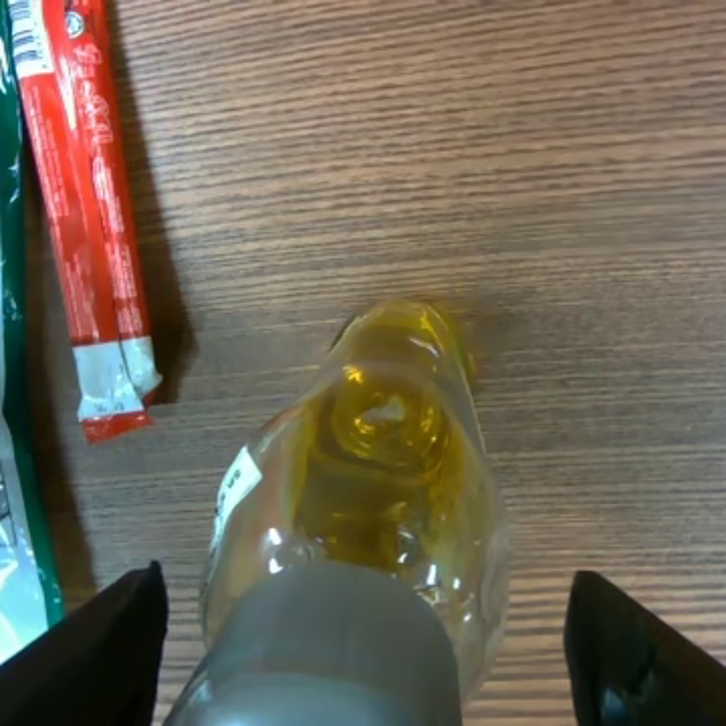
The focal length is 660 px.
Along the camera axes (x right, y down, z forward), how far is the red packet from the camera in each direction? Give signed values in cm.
[-8.5, -7.0, 19.8]
